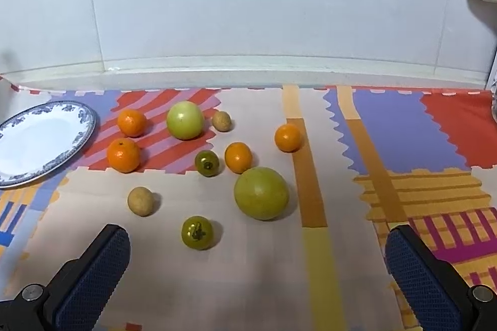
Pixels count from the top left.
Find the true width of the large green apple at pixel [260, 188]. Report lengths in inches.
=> 1.9
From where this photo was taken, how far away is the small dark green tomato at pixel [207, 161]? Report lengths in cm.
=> 33.0
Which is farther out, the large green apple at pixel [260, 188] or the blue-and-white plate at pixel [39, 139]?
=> blue-and-white plate
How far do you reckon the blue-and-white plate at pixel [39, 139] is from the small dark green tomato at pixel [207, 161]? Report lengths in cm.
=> 28.9
